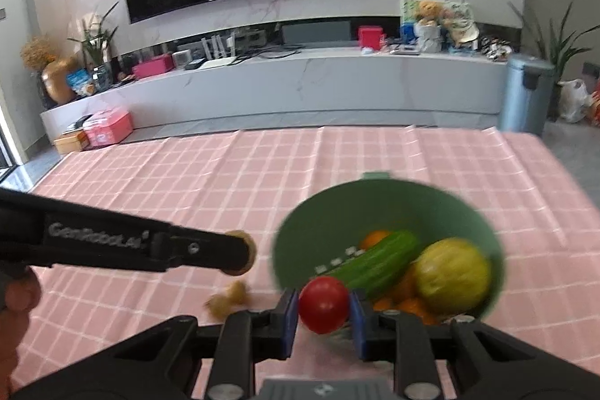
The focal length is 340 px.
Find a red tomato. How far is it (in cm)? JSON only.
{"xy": [323, 304], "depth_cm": 14.5}
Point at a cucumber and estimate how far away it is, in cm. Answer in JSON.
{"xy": [380, 261], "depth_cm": 26.0}
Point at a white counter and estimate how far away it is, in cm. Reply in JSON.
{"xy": [308, 80], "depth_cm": 169.5}
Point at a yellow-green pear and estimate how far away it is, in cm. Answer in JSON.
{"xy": [453, 275], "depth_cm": 23.4}
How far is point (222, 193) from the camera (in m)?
0.498
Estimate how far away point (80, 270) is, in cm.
38.6
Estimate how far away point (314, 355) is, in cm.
28.4
